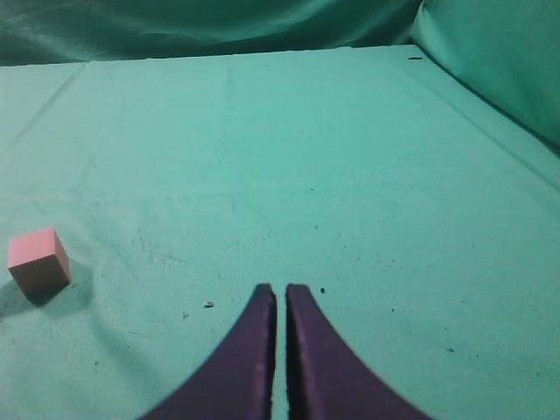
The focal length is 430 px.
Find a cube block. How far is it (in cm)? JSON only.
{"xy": [38, 259], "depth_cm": 29.3}
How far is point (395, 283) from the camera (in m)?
0.297
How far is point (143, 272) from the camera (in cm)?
31.8
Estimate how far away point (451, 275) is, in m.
0.301
